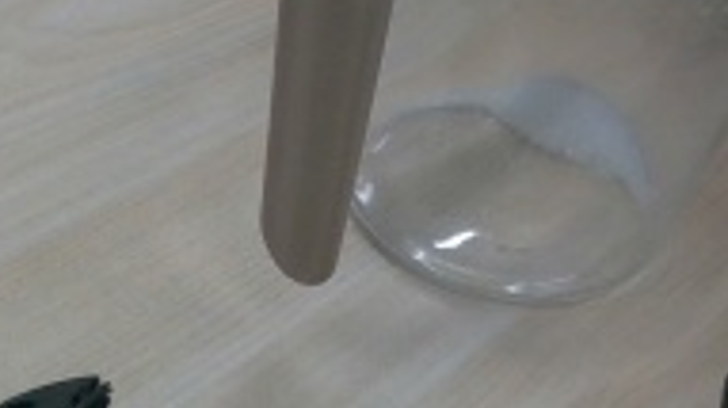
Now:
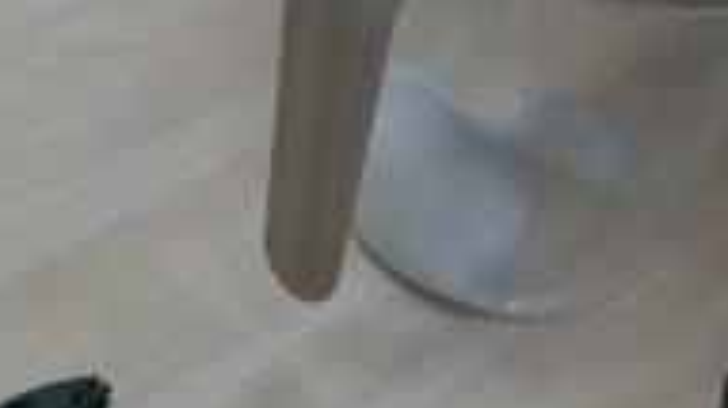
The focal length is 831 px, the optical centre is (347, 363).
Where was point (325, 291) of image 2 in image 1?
[323, 275]
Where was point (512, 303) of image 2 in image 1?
[512, 288]
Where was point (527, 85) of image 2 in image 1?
[531, 62]
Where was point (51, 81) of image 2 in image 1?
[44, 61]
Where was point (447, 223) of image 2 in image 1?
[448, 205]
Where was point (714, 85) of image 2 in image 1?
[722, 63]
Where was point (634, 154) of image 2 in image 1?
[640, 134]
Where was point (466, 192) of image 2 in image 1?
[468, 173]
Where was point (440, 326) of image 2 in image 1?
[440, 310]
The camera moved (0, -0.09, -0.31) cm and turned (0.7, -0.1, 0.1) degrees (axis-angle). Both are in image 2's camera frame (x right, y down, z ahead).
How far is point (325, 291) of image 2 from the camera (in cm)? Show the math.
Same point in image 1: (323, 275)
Lens distortion: small
With the camera's turn undone = (323, 275) rotated by (-0.7, 0.1, -0.1) degrees = (324, 285)
Shift in y = 285 − 291 = -6 px, too small to triangulate
Depth ≈ 14.6 cm
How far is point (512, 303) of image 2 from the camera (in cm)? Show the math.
Same point in image 1: (512, 288)
Lens distortion: small
With the camera's turn undone = (512, 288) rotated by (-0.7, 0.1, -0.1) degrees = (513, 298)
Shift in y = 298 − 303 = -5 px, too small to triangulate
Depth ≈ 17.7 cm
